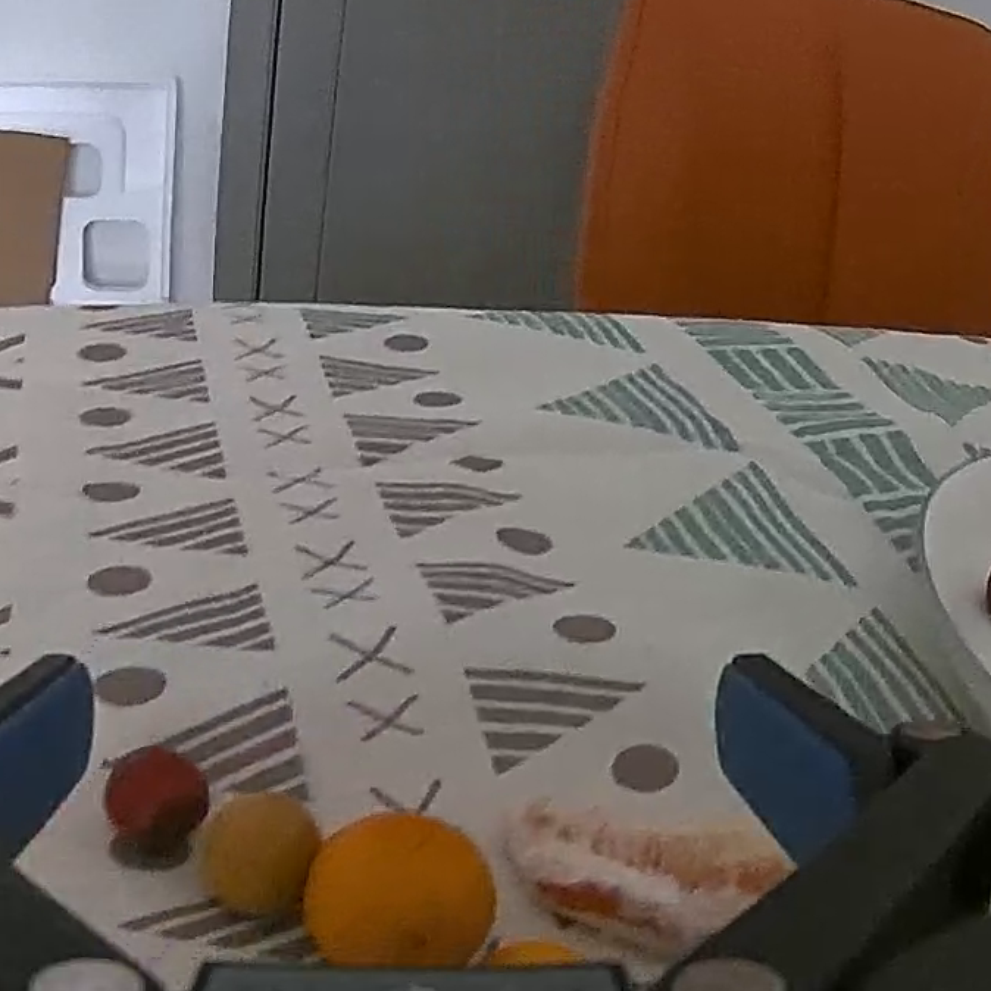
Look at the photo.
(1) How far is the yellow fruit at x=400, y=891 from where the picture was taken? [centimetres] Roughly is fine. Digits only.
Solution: 20
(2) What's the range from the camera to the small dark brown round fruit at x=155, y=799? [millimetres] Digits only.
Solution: 224
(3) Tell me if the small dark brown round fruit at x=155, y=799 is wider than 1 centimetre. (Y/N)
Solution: Y
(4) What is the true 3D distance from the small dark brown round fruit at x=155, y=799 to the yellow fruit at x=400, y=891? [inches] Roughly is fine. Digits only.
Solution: 2
